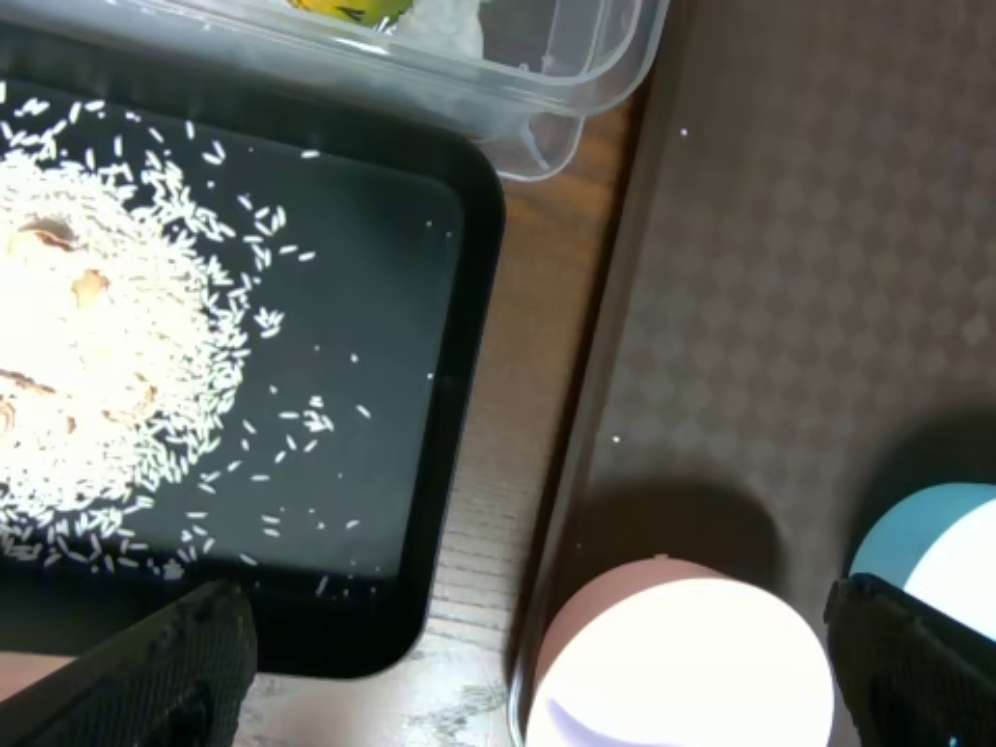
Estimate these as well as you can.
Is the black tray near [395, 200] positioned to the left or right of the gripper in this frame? left
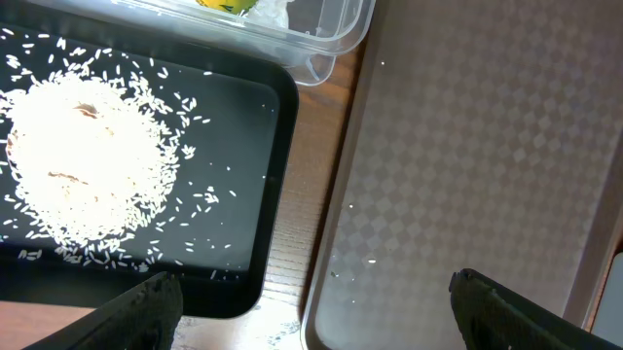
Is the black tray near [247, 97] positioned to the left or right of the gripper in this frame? left
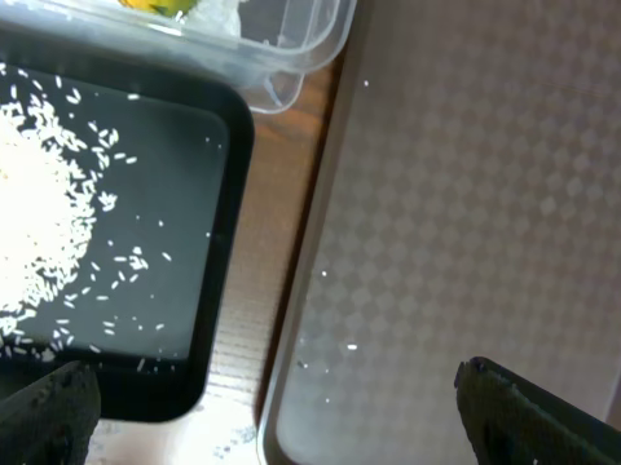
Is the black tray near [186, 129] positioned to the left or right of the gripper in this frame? left
